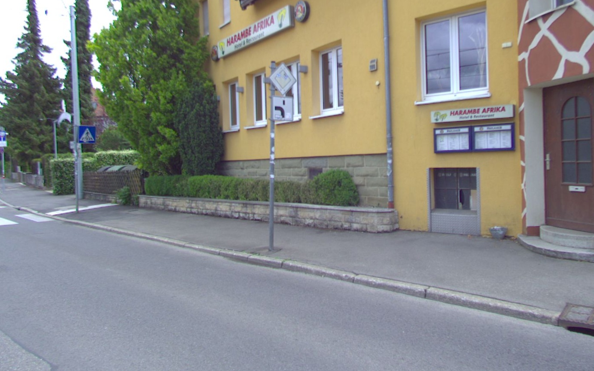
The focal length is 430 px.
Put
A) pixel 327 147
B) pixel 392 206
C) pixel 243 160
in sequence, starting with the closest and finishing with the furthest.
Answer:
pixel 392 206 → pixel 327 147 → pixel 243 160

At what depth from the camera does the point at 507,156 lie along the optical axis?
7088mm

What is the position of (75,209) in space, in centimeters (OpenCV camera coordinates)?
(-748, 77, 1487)

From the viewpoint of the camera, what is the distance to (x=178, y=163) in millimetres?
14850

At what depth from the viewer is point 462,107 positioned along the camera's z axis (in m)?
7.41

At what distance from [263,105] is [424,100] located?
583 cm

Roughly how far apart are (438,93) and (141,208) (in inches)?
442

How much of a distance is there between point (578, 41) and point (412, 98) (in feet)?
9.86

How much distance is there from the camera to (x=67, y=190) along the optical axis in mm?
24292

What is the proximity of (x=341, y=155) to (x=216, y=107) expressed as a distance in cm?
560

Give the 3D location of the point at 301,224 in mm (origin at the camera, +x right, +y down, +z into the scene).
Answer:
(102, 855, 9695)

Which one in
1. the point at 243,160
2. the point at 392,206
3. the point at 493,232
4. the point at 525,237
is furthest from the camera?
the point at 243,160

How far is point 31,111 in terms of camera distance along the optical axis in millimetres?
34834

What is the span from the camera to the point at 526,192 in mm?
6841

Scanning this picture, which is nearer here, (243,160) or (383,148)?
(383,148)

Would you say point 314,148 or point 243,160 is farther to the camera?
point 243,160

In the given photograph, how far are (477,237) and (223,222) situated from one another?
20.2 feet

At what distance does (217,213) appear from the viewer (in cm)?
1205

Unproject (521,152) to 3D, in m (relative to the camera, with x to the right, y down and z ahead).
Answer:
(3.73, -0.54, 6.97)

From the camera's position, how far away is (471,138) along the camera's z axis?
7.38 m

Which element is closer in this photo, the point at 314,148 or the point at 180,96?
the point at 314,148

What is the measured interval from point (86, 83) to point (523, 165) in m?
36.2

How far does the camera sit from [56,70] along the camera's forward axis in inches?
1380
